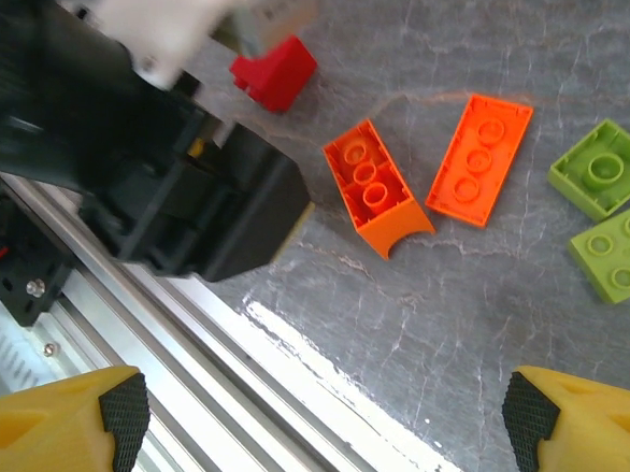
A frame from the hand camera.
**Question:** What about the red lego, within 500 millimeters of the jaw tips? Answer in JSON.
**Answer:** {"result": true}

